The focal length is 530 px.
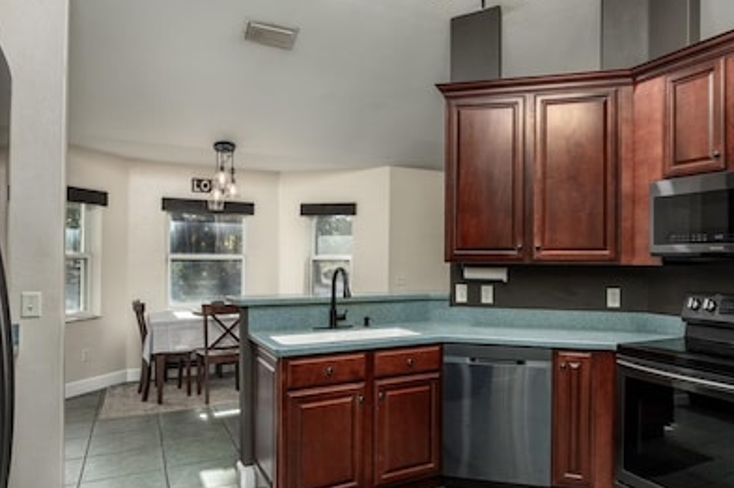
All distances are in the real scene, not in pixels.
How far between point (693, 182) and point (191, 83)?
3.79 meters

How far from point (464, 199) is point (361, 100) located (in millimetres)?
2148

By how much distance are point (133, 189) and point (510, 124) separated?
4.59 m

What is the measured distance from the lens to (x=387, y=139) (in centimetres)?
570

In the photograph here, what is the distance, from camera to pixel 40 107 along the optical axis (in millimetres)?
2689

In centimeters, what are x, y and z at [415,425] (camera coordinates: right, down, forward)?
(28, 98, 285)

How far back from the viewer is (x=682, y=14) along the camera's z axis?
2.63m

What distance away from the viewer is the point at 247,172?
265 inches

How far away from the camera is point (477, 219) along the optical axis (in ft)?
10.5

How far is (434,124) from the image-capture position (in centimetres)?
546

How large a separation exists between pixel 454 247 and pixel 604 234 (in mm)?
891

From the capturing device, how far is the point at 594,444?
8.41ft

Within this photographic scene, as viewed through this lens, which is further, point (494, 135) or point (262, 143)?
point (262, 143)

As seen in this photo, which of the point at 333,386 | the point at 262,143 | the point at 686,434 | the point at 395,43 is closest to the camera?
the point at 686,434

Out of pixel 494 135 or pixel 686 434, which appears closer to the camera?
pixel 686 434

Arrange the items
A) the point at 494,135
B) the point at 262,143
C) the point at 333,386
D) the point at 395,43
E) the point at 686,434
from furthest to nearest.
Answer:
the point at 262,143, the point at 395,43, the point at 494,135, the point at 333,386, the point at 686,434

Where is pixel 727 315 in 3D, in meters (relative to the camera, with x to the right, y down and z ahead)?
(1.83, 0.36, 2.46)

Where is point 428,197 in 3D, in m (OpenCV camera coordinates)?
(0.79, -0.57, 6.49)

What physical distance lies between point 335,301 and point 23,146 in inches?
66.3

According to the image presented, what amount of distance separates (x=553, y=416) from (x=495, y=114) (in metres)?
1.76

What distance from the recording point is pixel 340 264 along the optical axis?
263 inches

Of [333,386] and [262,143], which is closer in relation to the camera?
[333,386]

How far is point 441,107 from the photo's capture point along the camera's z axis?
5.18 meters
